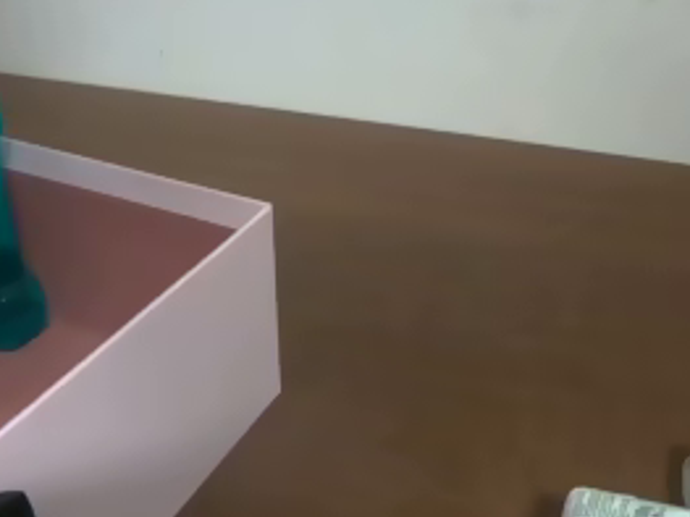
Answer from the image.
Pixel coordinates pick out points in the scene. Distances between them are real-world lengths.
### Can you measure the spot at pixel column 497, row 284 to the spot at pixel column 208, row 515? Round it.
Roughly 8in.

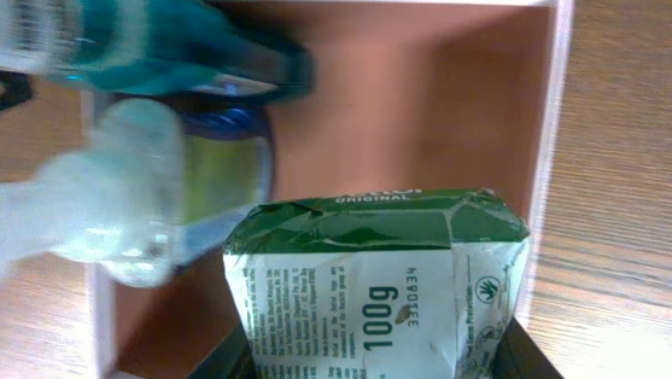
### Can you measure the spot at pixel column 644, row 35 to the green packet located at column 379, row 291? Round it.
Roughly 9in.

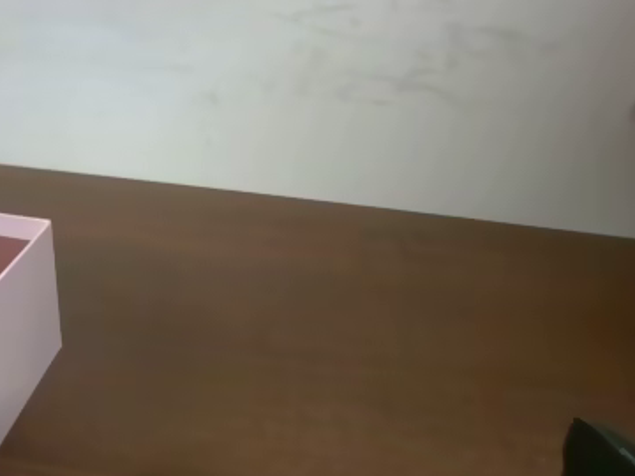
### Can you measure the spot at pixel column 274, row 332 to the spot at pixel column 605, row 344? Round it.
Roughly 10in.

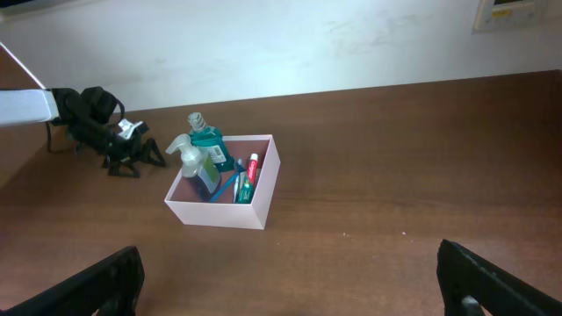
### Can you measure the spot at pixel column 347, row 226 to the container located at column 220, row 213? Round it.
Roughly 10in.

